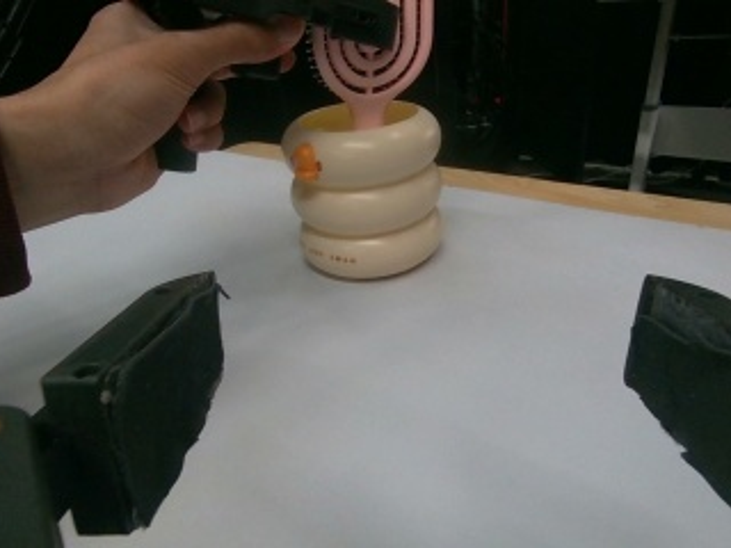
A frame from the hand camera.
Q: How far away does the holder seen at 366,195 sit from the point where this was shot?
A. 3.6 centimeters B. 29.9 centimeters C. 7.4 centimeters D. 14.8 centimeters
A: B. 29.9 centimeters
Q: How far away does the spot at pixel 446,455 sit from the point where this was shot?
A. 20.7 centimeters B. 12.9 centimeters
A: A. 20.7 centimeters
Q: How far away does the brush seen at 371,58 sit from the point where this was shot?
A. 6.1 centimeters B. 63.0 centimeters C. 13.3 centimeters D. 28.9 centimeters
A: D. 28.9 centimeters
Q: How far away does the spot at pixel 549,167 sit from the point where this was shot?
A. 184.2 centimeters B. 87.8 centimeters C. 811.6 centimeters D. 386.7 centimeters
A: A. 184.2 centimeters
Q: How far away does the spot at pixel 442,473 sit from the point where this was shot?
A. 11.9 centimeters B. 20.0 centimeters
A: B. 20.0 centimeters
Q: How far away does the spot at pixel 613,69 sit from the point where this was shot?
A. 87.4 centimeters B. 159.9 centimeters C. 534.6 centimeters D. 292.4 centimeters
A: B. 159.9 centimeters
